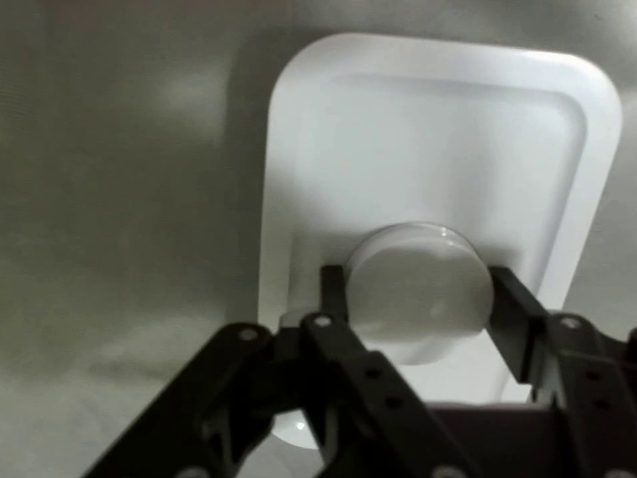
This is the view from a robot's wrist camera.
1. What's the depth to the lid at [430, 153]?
16.2 cm.
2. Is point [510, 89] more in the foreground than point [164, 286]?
Yes.
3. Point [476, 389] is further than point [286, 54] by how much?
3.2 cm.
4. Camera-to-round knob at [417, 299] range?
16.4 cm.
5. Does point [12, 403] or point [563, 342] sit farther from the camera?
Point [12, 403].
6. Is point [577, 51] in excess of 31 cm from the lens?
No.
